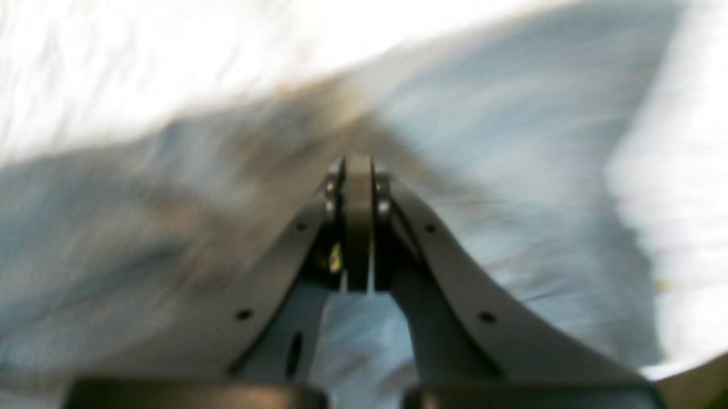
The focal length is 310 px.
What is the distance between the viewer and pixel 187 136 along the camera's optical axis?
0.172 metres

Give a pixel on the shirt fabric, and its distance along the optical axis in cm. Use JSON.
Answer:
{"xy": [512, 141], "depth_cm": 17.2}

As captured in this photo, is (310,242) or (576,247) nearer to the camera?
(310,242)

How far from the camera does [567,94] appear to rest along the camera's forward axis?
0.554 feet

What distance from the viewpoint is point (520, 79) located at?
0.168 m

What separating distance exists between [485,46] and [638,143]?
10.3cm

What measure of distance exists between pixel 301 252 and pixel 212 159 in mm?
126

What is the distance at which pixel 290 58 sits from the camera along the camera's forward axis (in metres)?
0.167

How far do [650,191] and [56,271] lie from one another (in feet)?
1.146

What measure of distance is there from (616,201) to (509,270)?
0.071 metres

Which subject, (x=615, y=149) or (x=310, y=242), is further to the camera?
(x=615, y=149)

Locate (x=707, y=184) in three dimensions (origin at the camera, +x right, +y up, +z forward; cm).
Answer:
(19.8, 1.2, 17.6)

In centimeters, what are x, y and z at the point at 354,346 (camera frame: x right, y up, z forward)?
(-0.6, -8.6, 18.9)

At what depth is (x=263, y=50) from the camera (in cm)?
16.7

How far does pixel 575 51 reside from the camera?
0.165 m

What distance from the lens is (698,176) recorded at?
0.176 meters

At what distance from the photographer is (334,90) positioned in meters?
0.169
